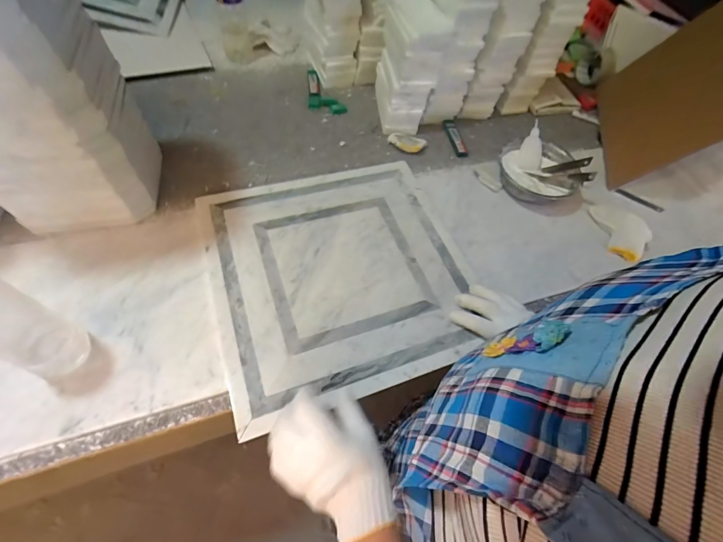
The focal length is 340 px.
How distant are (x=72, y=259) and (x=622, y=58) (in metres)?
1.327

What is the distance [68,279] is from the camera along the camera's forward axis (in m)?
0.491

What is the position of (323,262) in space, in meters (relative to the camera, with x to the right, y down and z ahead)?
(-0.061, -0.014, 0.542)

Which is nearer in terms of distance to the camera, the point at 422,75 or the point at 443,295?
the point at 443,295

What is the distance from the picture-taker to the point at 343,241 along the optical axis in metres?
0.571

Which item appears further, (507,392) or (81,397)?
(81,397)

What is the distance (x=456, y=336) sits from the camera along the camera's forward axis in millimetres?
496

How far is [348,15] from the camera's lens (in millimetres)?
765

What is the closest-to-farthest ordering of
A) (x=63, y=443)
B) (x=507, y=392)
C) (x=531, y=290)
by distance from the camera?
(x=507, y=392)
(x=63, y=443)
(x=531, y=290)

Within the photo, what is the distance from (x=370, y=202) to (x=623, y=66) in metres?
0.851

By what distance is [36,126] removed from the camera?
401 mm

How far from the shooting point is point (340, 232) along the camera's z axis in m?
0.576

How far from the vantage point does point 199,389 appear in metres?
0.429

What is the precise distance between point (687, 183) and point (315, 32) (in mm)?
887

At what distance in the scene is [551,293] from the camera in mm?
566

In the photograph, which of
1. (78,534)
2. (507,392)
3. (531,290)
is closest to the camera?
(507,392)

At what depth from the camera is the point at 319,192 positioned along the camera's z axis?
0.622m

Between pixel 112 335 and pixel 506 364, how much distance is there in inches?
19.30

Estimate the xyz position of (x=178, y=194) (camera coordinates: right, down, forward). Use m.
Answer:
(-0.332, -0.139, 0.610)

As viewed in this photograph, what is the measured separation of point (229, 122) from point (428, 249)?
51.8 cm

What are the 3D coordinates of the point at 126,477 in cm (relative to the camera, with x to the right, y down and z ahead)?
(-73.3, 64.5, 105.3)

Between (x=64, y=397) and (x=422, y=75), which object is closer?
(x=64, y=397)

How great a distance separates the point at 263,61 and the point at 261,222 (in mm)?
562
